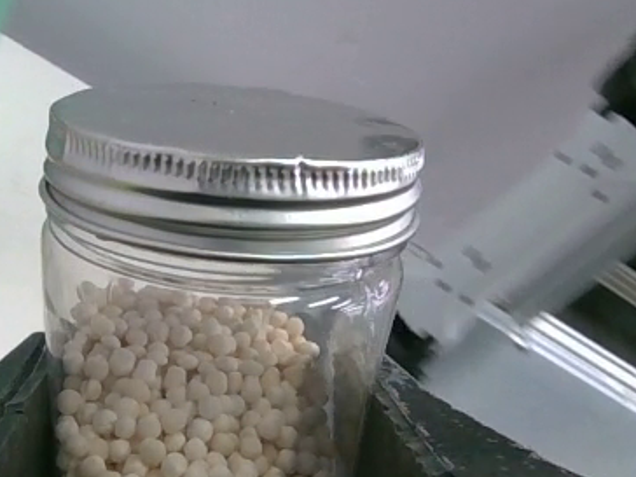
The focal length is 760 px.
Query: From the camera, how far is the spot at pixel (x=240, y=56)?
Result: 76.4 cm
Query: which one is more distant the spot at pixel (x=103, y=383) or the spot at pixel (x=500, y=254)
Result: The spot at pixel (x=500, y=254)
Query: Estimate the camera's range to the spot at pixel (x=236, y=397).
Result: 9.9 cm
